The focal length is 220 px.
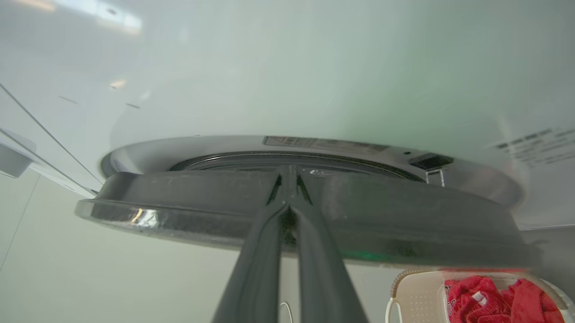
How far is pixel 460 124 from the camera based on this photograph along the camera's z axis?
106mm

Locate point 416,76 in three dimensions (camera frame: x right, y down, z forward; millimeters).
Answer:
(50, -32, 84)

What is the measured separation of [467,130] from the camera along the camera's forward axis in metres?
0.11

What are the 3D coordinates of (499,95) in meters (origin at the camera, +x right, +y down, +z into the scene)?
(0.090, -0.027, 0.089)

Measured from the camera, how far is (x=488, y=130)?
0.355 feet

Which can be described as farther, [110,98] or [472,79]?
[110,98]

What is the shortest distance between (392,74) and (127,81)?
11.2 centimetres

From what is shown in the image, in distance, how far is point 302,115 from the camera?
109 mm

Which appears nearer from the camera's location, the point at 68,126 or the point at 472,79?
the point at 472,79

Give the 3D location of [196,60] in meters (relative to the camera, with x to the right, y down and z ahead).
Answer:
(-0.033, -0.038, 0.083)

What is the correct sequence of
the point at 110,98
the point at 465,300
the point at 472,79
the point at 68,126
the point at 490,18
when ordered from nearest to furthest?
the point at 490,18 → the point at 472,79 → the point at 110,98 → the point at 68,126 → the point at 465,300

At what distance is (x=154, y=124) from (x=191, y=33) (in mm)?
73

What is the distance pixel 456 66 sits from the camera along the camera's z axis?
7.8cm

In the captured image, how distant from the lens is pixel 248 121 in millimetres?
117

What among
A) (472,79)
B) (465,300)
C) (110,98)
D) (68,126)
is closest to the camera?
(472,79)

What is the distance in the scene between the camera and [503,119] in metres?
0.10

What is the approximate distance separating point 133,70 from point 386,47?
9.9cm

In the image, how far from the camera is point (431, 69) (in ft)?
0.26

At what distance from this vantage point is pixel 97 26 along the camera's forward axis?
0.242 ft

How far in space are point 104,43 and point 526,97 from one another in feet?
0.56

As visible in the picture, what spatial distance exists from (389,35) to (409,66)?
0.66 inches

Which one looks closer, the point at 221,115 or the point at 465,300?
the point at 221,115

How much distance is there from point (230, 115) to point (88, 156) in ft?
0.50
